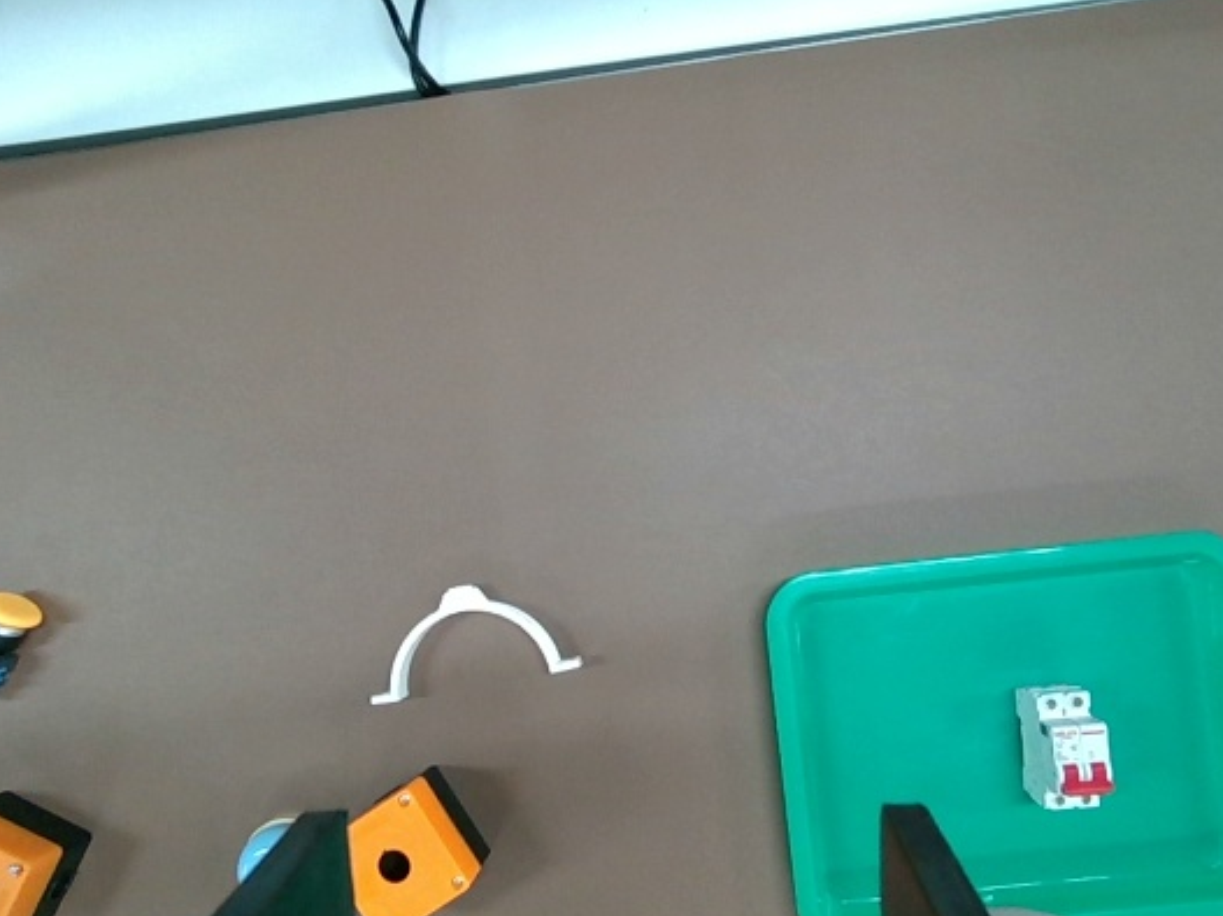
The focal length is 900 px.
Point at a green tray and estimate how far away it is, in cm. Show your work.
Position in the image: (898, 661)
Edge pixels: (1005, 551), (1043, 910)
Span in the image = √((1043 − 1005)² + (910 − 551)²) = 361 px
True span ≈ 25.1 cm
Depth = focal length × true span / span in the image = 900 × 25.1 / 361 = 62.6 cm
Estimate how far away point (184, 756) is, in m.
0.66
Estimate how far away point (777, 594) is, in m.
0.63
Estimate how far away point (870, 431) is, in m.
0.65
